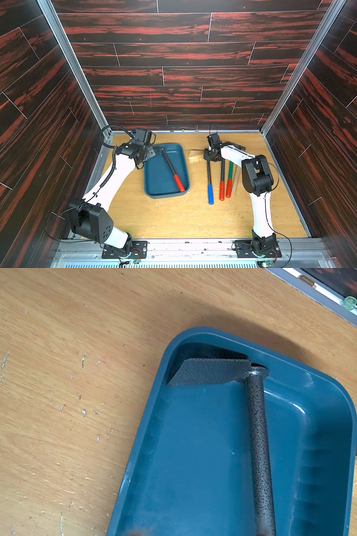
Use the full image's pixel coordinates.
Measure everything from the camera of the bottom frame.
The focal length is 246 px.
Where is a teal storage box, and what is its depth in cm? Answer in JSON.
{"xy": [192, 470], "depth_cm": 31.4}
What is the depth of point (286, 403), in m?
0.355
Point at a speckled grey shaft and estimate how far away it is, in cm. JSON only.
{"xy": [258, 451], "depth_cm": 29.6}
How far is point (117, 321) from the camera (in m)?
0.326
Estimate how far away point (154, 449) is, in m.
0.305
